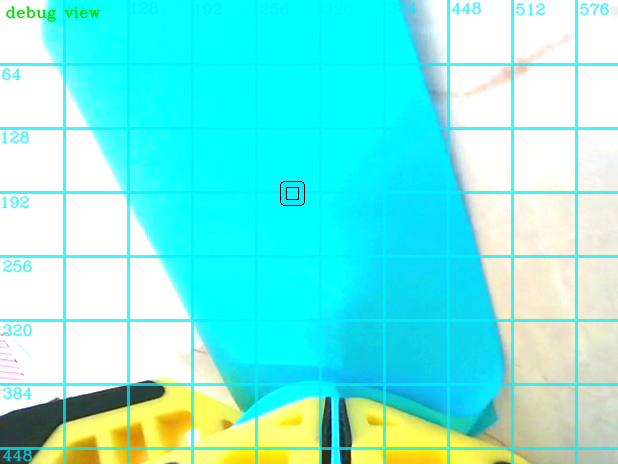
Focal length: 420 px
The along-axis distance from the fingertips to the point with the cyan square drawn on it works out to 8 mm.
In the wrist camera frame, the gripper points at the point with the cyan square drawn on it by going up.
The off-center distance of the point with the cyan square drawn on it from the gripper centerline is 8 mm to the left.
